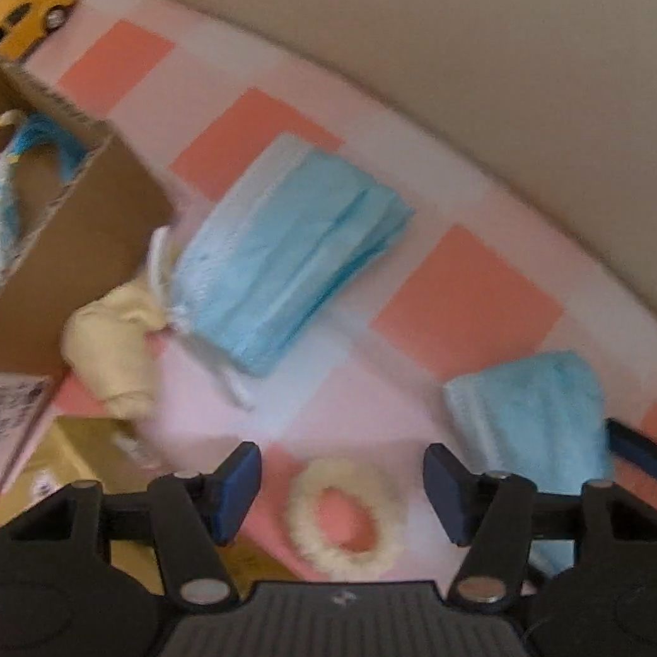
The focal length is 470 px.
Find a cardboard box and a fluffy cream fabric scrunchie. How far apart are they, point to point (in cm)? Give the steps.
Cardboard box: at (87, 229), depth: about 13.9 cm
Fluffy cream fabric scrunchie: at (364, 483), depth: about 17.0 cm
Gap across the image: about 13.0 cm
Depth gap = 17.0 - 13.9 = 3.1 cm
Distance = sqrt(gap across the image^2 + depth gap^2) = sqrt(13.0^2 + 3.1^2) = 13.4 cm
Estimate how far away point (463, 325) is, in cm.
17.8
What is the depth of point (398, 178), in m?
0.188
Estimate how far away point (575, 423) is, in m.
0.141
